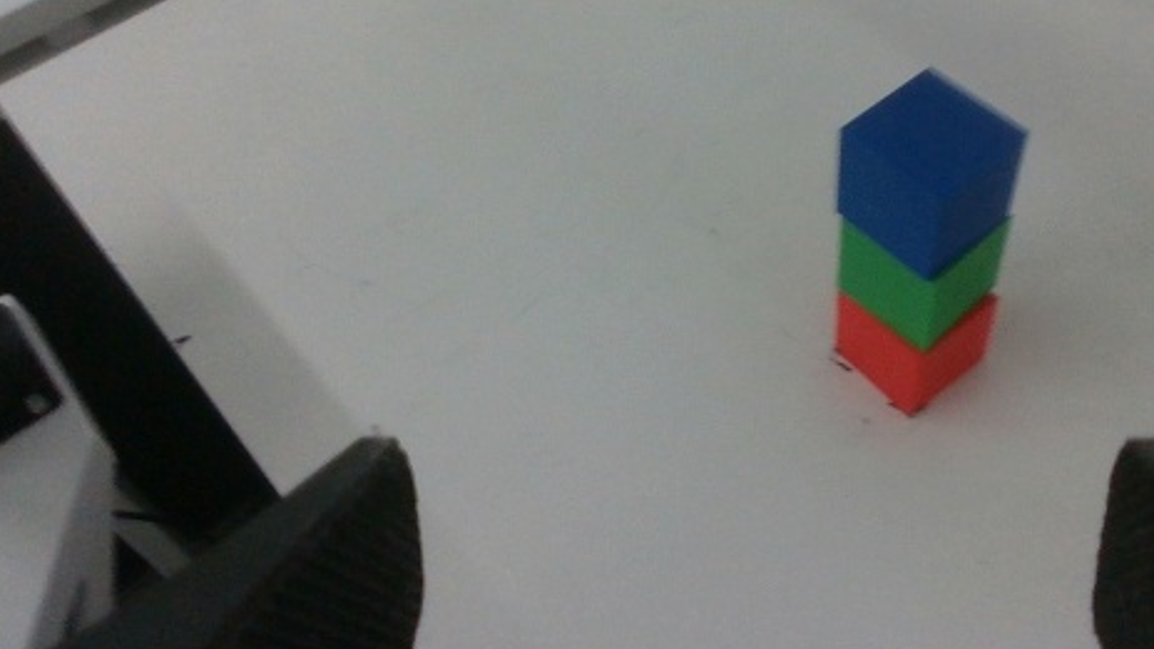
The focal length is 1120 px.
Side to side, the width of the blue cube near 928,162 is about 7.0 cm.
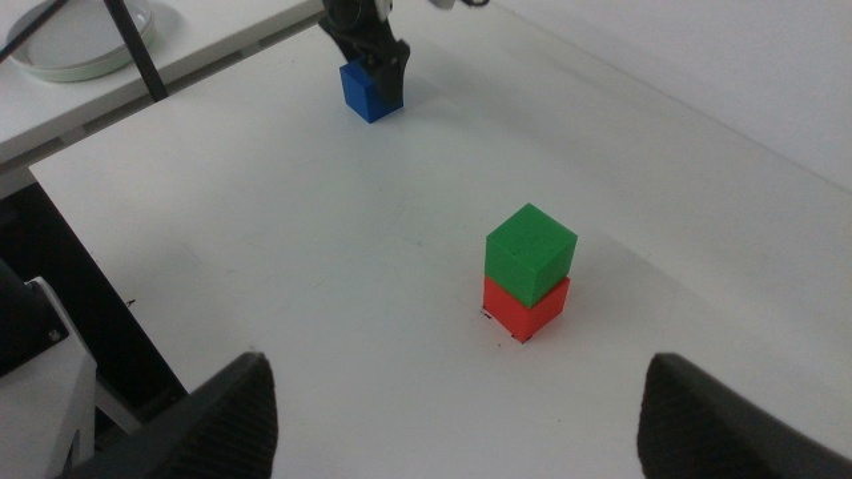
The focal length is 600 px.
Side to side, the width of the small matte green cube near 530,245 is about 6.6 cm.
